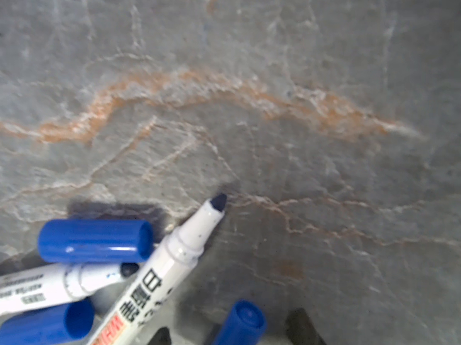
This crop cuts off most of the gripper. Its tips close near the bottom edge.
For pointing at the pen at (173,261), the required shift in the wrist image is up.
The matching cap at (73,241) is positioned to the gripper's left.
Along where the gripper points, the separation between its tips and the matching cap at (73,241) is 0.008 m.
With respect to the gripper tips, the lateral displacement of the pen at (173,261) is 0.018 m left.
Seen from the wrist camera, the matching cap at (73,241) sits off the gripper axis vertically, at 0.037 m up.
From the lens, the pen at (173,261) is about 0.081 m away.
